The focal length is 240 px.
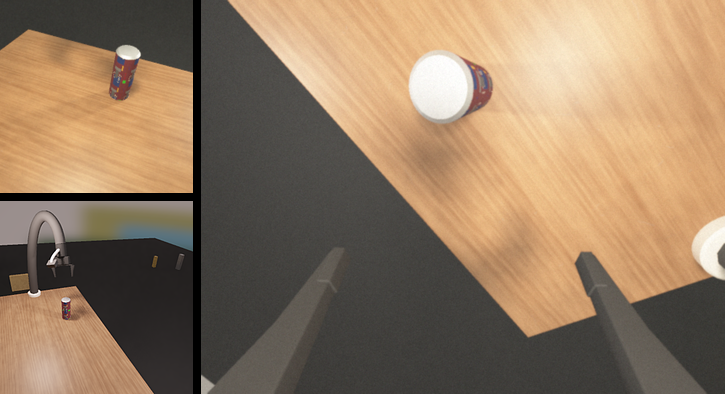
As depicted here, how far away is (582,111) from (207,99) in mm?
1792

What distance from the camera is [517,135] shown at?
319 millimetres

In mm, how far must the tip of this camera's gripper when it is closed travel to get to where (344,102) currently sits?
338

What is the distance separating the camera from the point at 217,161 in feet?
4.65

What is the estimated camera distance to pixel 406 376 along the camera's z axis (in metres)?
1.86

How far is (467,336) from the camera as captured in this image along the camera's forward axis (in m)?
1.52

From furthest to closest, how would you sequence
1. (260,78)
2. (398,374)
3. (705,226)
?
(398,374) → (260,78) → (705,226)

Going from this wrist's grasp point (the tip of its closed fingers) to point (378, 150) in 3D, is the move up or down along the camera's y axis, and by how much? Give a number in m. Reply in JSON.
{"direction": "up", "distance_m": 0.098}

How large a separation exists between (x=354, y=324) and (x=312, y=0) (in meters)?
1.93

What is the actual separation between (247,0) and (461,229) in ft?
1.42

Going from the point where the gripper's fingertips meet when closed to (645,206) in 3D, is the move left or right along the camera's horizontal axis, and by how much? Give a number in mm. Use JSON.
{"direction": "right", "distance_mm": 236}

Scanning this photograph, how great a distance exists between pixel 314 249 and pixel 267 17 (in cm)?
148.5

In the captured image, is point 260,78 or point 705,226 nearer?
point 705,226

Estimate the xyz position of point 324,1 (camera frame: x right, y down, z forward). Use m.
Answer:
(-0.174, -0.246, 0.308)

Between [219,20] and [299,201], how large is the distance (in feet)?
2.83

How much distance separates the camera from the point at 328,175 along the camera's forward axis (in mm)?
1273

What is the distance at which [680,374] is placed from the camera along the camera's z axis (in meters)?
0.08

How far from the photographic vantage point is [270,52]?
108.0 centimetres

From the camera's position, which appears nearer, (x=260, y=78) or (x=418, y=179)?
(x=418, y=179)

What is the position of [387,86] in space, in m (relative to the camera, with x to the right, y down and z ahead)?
(-0.103, -0.150, 0.333)

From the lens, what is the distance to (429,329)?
158.2 cm

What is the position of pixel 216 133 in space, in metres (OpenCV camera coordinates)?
(-1.345, -0.342, 1.338)

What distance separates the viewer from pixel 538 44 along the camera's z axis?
0.28m

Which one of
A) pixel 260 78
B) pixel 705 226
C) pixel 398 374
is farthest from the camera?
pixel 398 374

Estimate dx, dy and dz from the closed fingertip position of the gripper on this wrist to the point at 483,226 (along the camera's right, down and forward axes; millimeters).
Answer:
(32, 20, 270)

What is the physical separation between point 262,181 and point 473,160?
1.57 metres
